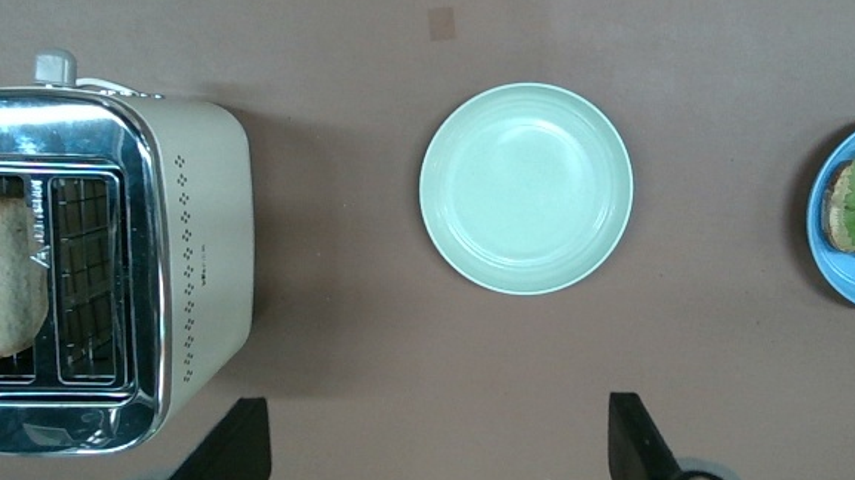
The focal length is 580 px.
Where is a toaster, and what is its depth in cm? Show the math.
Position in the image: (200, 230)
Opposite edges: (34, 254), (254, 254)
Span in the image = 254 - 34 = 220 px
Physical span ≈ 17.5 cm
Depth = focal length · physical span / span in the image = 580 · 17.5 / 220 = 46.1 cm
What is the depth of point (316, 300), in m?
0.568
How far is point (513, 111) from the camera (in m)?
0.539
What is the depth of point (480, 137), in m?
0.543
